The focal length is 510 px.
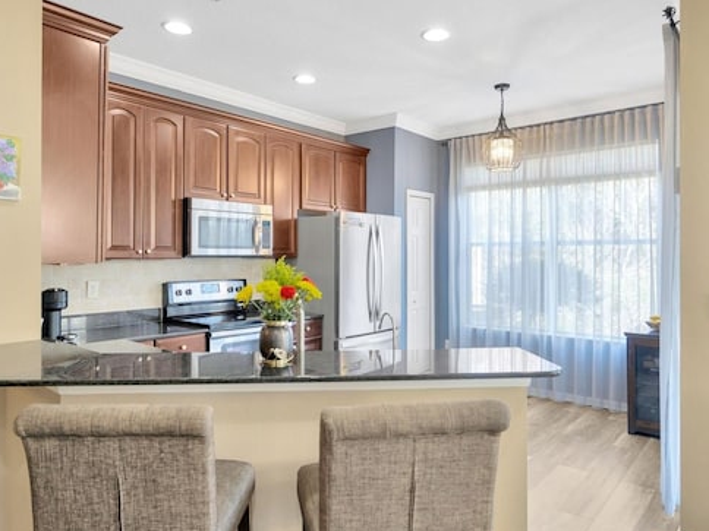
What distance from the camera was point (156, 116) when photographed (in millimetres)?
3459

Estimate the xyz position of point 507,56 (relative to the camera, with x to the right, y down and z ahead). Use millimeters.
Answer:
(1038, -1423, 3495)

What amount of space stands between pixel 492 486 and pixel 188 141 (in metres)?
3.25

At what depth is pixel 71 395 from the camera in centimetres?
146

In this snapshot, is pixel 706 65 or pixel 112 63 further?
pixel 112 63

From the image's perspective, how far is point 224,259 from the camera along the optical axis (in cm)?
432

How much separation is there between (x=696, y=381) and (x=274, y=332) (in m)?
1.99

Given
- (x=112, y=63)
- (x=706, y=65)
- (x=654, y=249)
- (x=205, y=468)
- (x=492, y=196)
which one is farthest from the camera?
(x=492, y=196)

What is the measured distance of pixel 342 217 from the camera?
415 centimetres

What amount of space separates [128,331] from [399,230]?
2.48 meters

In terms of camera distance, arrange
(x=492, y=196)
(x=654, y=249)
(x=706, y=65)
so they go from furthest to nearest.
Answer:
(x=492, y=196) > (x=654, y=249) > (x=706, y=65)

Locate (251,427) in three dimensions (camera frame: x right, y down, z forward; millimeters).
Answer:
(-314, 494, 1555)

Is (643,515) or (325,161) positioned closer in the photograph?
(643,515)

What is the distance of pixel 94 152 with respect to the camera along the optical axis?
2681 millimetres

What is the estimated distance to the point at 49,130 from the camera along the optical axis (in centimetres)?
251

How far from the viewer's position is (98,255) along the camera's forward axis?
2964 millimetres

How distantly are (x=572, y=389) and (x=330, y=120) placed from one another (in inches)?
135

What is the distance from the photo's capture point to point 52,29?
251cm

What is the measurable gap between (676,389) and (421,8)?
2395 mm

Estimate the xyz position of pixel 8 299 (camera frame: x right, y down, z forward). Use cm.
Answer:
(-131, 13, 191)

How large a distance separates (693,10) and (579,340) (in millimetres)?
2960

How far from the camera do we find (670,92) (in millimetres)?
2602

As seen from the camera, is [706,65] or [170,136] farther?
[170,136]
